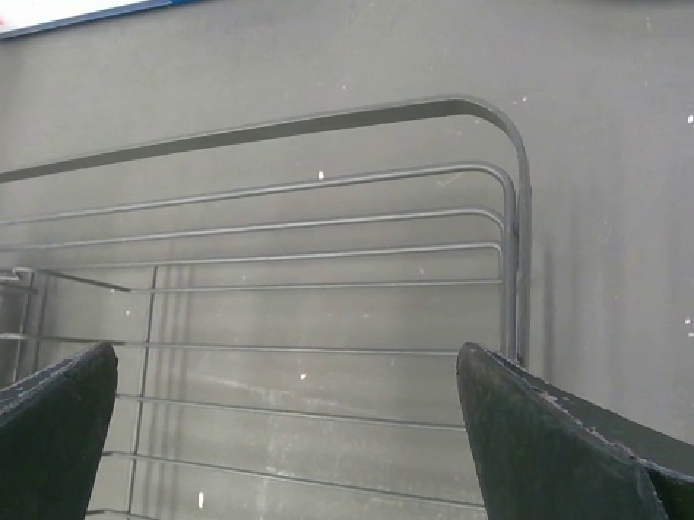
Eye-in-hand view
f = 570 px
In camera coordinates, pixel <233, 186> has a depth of 33.5 cm.
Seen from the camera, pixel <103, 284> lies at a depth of 34.8 cm.
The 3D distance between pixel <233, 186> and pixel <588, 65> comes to 19.3 cm.
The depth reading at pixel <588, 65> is 26.9 cm.
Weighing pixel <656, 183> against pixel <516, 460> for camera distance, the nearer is pixel <516, 460>.
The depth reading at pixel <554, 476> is 9.7 cm.
